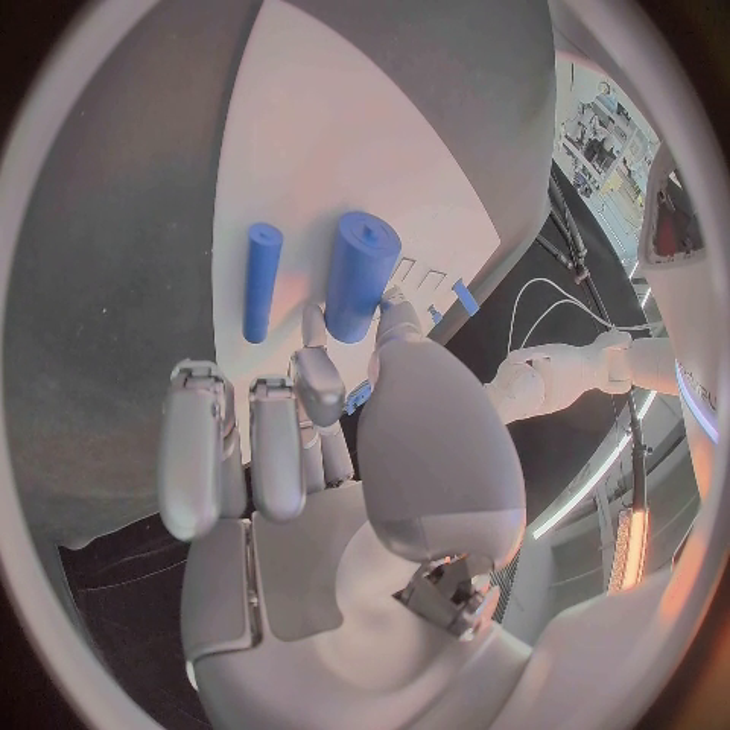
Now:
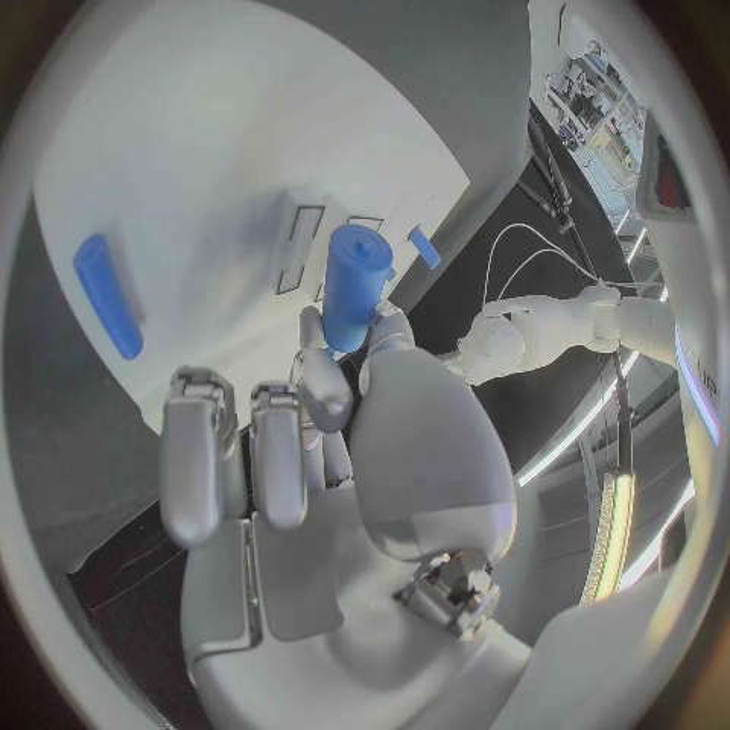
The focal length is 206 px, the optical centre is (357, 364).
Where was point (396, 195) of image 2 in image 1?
[450, 251]
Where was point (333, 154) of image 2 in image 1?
[422, 217]
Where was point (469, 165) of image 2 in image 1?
[502, 226]
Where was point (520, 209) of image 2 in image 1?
[541, 265]
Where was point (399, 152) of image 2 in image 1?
[459, 219]
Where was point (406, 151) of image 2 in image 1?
[463, 218]
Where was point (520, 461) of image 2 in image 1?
[536, 511]
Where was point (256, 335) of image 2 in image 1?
[331, 350]
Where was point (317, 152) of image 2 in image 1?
[414, 214]
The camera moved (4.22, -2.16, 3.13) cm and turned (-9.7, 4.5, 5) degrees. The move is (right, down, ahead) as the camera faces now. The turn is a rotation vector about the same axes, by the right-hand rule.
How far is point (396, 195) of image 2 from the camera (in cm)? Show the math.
Same point in image 1: (450, 251)
Lens distortion: too large to triangulate
Depth by eye: about 15.1 cm
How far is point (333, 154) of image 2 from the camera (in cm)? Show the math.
Same point in image 1: (422, 217)
Lens distortion: too large to triangulate
Depth by eye: about 8.8 cm
